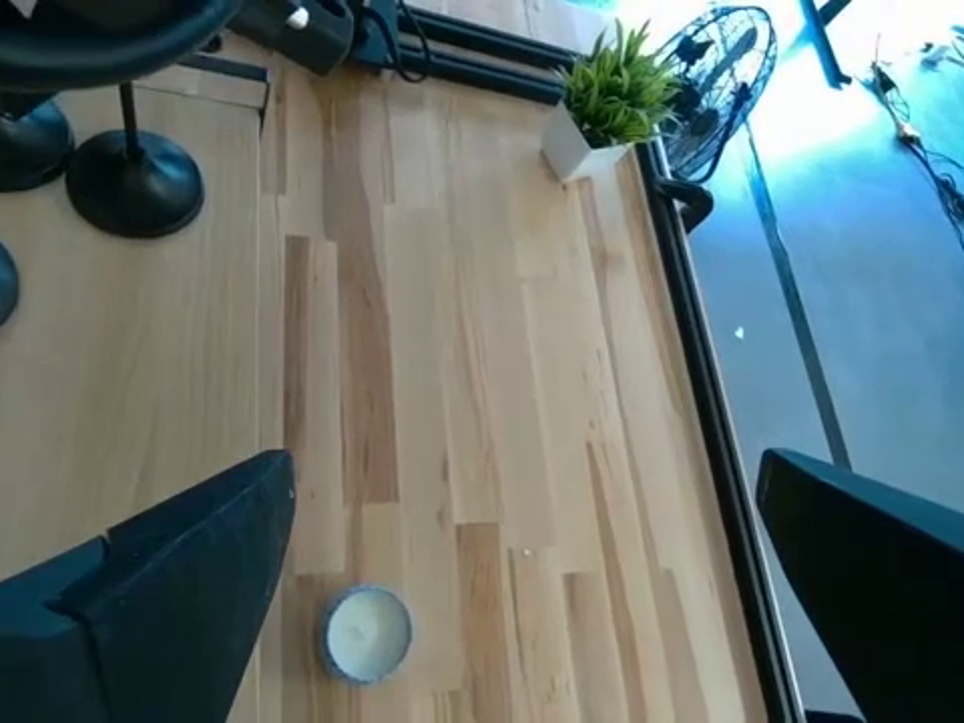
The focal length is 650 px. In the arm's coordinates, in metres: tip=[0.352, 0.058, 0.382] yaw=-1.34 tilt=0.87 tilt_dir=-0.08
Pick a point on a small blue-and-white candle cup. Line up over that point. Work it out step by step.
Small blue-and-white candle cup: pixel (366, 635)
Spot straight below the gripper: (297, 625)
Error right in the picture ≈ 0.044 m
Error up in the picture ≈ -0.006 m
Picture right, in the arm's axes = (cos(yaw), sin(yaw)) = (cos(-1.34), sin(-1.34)) = (0.229, -0.973)
Picture up, in the arm's axes = (-sin(yaw), cos(yaw)) = (0.973, 0.229)
Move = error right × picture right + error up × picture up = 0.044 × (0.229, -0.973) + (-0.006) × (0.973, 0.229) = (0.004, -0.044) m
Target = tip + move = (0.352, 0.058) + (0.004, -0.044) = (0.356, 0.014) m
Distance to move = √(0.004² + (-0.044)²) = 0.044 m
Lined up before the move (within 0.02 m)? 0.044 ≥ 0.02, so no
